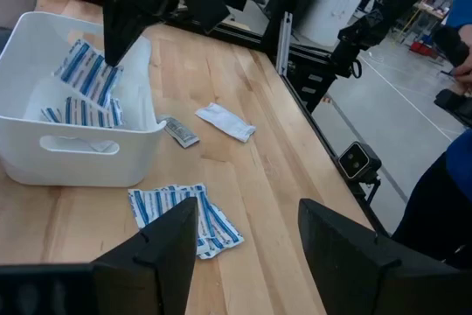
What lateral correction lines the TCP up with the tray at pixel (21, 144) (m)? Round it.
0.17 m left.
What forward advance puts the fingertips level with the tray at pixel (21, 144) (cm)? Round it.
11 cm.
